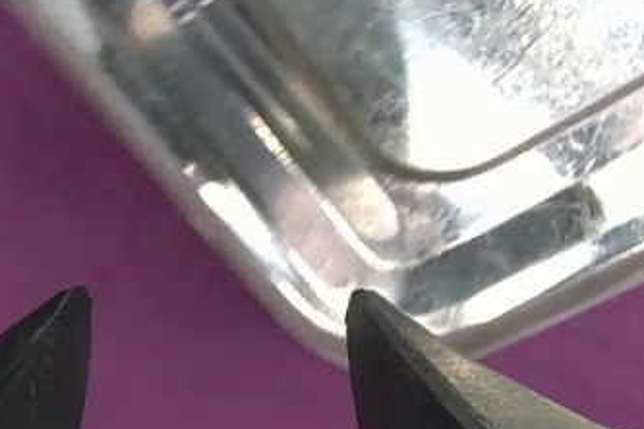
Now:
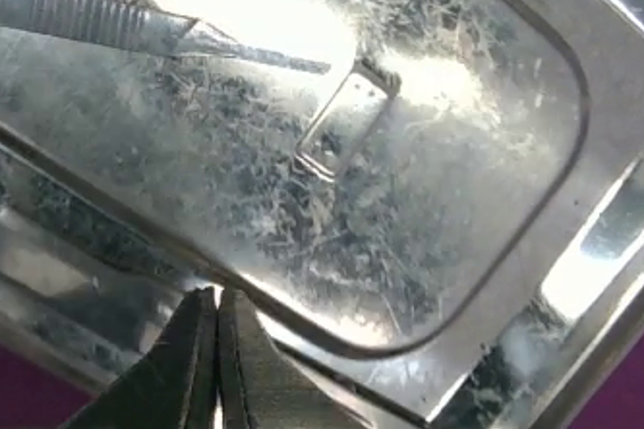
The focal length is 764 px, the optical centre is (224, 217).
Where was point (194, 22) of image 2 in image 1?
out of view
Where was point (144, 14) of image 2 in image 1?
out of view
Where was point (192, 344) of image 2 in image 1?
on the gripper
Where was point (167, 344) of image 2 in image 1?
on the gripper
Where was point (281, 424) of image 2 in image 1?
on the gripper
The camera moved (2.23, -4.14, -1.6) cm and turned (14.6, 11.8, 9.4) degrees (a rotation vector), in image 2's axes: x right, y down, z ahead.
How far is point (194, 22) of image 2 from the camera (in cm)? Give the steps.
Same point in image 1: out of view, so can't triangulate
Estimated depth ≈ 16.3 cm
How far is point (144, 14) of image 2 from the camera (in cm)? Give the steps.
Same point in image 1: out of view, so can't triangulate
Estimated depth ≈ 16.1 cm
